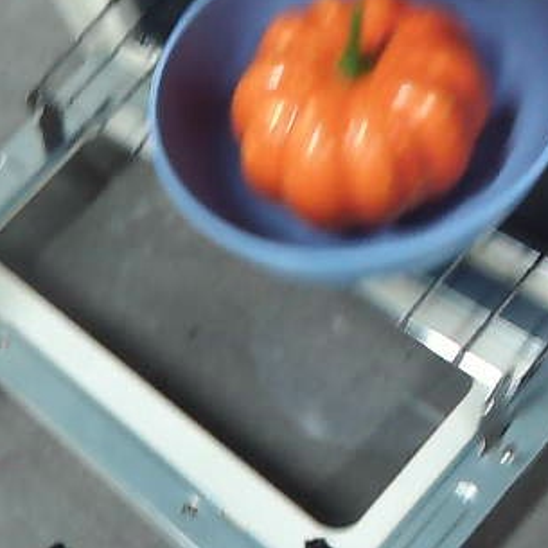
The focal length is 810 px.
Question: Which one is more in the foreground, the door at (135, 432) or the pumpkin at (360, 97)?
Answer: the pumpkin

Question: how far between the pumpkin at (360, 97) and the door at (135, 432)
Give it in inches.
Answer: 6.2 inches

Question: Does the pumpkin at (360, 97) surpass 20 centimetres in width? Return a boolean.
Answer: false

